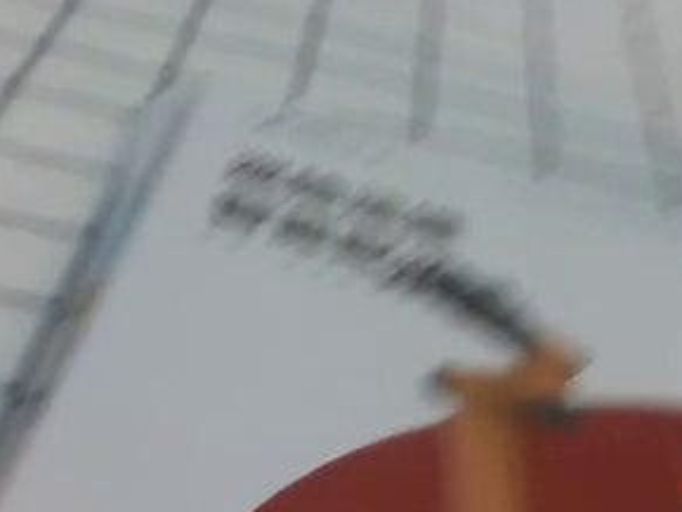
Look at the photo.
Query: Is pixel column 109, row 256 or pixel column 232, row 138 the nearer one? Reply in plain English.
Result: That's pixel column 109, row 256.
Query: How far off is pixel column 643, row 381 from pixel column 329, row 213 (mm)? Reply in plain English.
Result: About 108 mm apart.
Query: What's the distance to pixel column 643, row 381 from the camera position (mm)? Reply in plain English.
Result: Its depth is about 414 mm.
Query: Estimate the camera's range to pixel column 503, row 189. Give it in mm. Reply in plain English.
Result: Close to 494 mm.
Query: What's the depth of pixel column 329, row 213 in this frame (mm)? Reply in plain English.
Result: About 449 mm.
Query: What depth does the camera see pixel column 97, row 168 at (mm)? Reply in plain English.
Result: The depth is 449 mm.
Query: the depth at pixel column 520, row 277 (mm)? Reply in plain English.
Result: About 446 mm.
